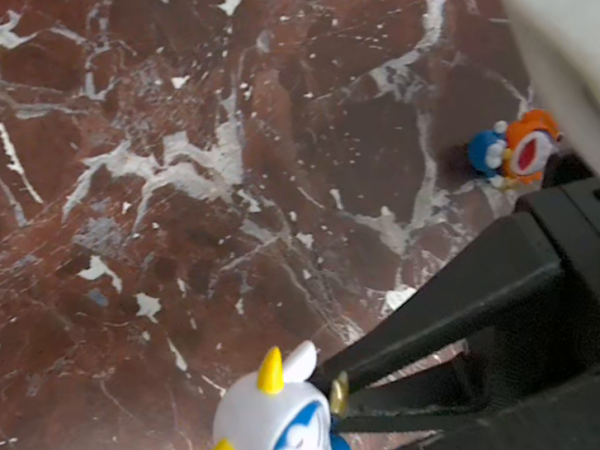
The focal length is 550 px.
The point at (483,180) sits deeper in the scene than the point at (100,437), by 14 cm.
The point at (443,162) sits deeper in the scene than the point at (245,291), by 8 cm.
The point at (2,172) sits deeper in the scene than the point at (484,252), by 5 cm.
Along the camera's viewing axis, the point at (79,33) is 23 cm out.
